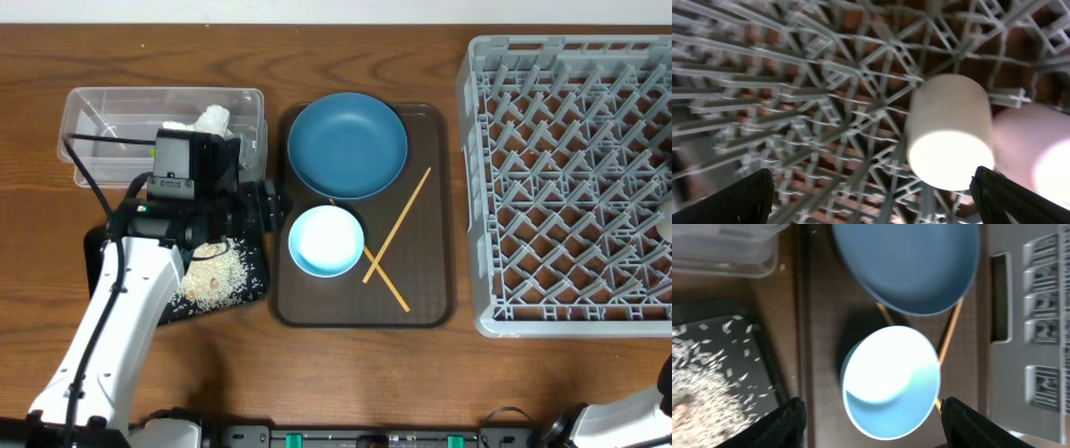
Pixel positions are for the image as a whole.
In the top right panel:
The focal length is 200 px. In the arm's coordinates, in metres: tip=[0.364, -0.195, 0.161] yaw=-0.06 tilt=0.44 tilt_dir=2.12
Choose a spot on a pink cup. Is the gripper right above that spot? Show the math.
Pink cup: at (1039, 149)
Where the gripper would land: (902, 131)
Gap right in the picture ≈ 0.104 m
Gap up in the picture ≈ 0.005 m, after correcting for the viewing angle (in raw pixels, the point is below the landing spot)
Picture right, in the arm's axes = (cos(yaw), sin(yaw)) = (cos(-0.06), sin(-0.06)) = (0.998, -0.060)
Picture up, in the arm's axes = (-sin(yaw), cos(yaw)) = (0.060, 0.998)
Move = gap right * picture right + gap up * picture up = 0.104 * (0.998, -0.060) + 0.005 * (0.060, 0.998) = (0.104, -0.001) m
Goal = tip + move = (0.364, -0.195) + (0.104, -0.001) = (0.468, -0.196) m
Length of the move = sqrt(0.104^2 + (-0.001)^2) = 0.104 m
Lined up (within 0.02 m)? 0.104 >= 0.02, so no
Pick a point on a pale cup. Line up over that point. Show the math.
Pale cup: at (950, 130)
Where the gripper would land: (902, 131)
Gap right in the picture ≈ 0.043 m
Gap up in the picture ≈ 0.018 m
Picture right, in the arm's axes = (cos(yaw), sin(yaw)) = (cos(-0.06), sin(-0.06)) = (0.998, -0.060)
Picture up, in the arm's axes = (-sin(yaw), cos(yaw)) = (0.060, 0.998)
Move = gap right * picture right + gap up * picture up = 0.043 * (0.998, -0.060) + 0.018 * (0.060, 0.998) = (0.044, 0.015) m
Goal = tip + move = (0.364, -0.195) + (0.044, 0.015) = (0.408, -0.180) m
Length of the move = sqrt(0.044^2 + 0.015^2) = 0.046 m
Lined up to begin with (within 0.02 m)? 0.046 >= 0.02, so no
